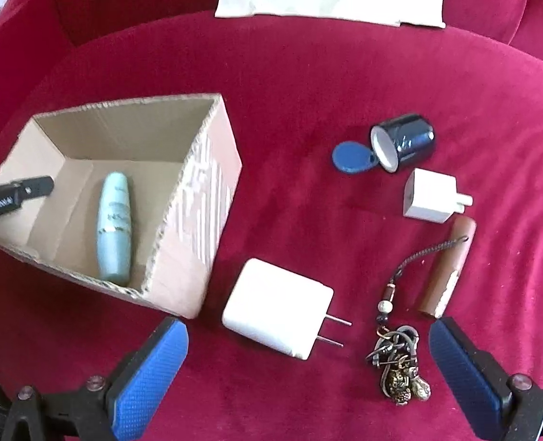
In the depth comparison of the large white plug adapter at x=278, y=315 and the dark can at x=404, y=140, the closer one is the large white plug adapter.
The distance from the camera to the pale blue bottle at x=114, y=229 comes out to 18 centimetres.
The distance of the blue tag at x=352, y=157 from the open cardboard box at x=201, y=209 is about 11 centimetres.
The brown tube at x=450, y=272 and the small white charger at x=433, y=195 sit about 5 centimetres from each other.
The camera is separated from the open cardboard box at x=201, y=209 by 16 centimetres.
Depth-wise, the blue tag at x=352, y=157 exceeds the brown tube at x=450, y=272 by 5 centimetres.
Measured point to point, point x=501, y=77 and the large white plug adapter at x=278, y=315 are 35 centimetres apart.
